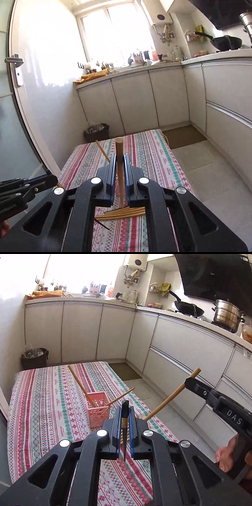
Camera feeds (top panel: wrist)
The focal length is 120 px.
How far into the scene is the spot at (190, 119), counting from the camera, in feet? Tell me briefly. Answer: 4.3 ft.
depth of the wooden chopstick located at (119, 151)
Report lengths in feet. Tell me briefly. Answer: Roughly 0.4 ft.
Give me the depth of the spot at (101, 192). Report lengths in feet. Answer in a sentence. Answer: It's 0.2 ft away.
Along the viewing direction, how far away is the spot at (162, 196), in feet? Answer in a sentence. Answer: It's roughly 0.2 ft from the lens.
